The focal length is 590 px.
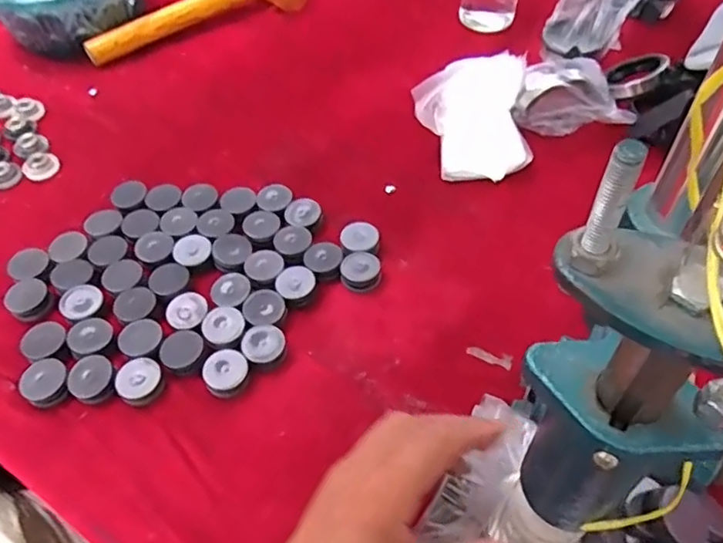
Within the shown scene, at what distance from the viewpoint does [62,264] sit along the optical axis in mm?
508

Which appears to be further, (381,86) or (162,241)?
(381,86)

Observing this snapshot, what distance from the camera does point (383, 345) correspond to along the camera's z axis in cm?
46.1

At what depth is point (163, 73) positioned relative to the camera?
690mm

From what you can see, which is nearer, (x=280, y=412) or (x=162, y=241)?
(x=280, y=412)

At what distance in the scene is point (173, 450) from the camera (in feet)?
1.353

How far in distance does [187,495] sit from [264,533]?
59mm

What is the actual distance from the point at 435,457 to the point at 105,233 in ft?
1.243

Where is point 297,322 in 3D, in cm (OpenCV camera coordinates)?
(-5.2, 4.1, 47.6)

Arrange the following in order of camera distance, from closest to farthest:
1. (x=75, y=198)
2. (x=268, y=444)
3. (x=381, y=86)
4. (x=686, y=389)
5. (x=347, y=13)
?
1. (x=686, y=389)
2. (x=268, y=444)
3. (x=75, y=198)
4. (x=381, y=86)
5. (x=347, y=13)

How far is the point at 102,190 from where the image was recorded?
56.9 centimetres

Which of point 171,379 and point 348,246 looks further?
point 348,246

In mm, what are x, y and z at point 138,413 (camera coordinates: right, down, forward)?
(-163, 103, 431)

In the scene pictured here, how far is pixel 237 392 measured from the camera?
437 millimetres

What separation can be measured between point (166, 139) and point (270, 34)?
23.4cm

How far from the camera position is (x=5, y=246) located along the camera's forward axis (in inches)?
20.87

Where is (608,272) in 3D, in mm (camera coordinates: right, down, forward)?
(70, 0, 167)

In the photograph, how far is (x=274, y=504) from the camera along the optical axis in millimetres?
388

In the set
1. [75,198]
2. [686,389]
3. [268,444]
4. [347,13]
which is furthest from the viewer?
[347,13]

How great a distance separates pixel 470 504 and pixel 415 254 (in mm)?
231

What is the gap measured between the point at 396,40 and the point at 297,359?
1.575 feet

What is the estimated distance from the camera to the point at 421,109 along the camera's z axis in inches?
22.67

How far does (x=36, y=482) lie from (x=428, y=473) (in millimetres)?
288
